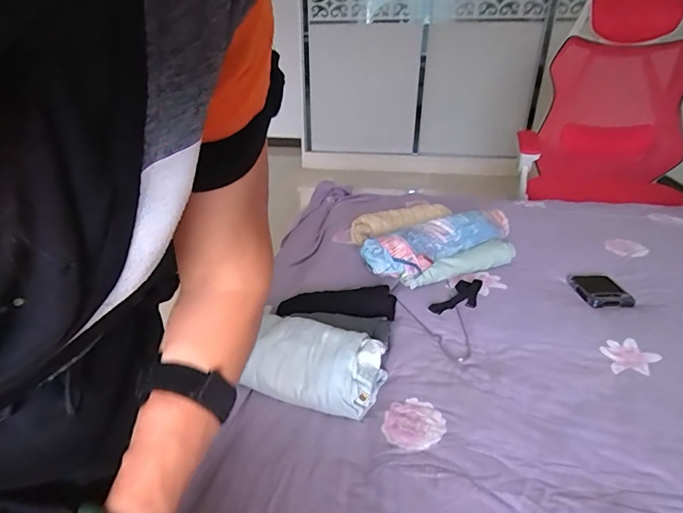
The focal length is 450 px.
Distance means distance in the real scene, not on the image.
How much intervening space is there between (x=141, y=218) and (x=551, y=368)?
624 mm

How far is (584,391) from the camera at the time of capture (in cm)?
61.7

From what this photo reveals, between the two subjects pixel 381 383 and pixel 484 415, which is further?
pixel 381 383

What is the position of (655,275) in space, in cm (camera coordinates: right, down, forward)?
(58.9, 3.6, 87.3)

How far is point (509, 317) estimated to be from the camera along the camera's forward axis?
2.531ft

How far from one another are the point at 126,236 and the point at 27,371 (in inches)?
2.97

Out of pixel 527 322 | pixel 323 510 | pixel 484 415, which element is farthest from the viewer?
pixel 527 322

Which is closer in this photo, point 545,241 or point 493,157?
point 545,241

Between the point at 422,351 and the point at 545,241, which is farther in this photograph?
the point at 545,241

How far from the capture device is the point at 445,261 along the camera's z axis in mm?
892

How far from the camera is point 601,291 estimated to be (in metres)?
0.851

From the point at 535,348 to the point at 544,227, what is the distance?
51.0 cm

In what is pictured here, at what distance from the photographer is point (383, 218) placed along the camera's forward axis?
0.996 meters

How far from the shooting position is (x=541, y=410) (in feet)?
1.953

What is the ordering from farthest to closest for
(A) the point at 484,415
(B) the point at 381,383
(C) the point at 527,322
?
(C) the point at 527,322 → (B) the point at 381,383 → (A) the point at 484,415

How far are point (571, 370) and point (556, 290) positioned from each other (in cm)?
25.0

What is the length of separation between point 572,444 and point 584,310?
0.316 m

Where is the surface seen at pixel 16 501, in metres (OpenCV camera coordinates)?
(-0.299, 0.224, 0.393)

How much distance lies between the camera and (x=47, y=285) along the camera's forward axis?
0.184 meters

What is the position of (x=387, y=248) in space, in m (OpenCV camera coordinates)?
(0.082, -0.014, 0.812)

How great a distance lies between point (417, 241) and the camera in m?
0.827

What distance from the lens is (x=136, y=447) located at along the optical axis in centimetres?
27.4

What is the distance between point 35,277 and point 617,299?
883mm
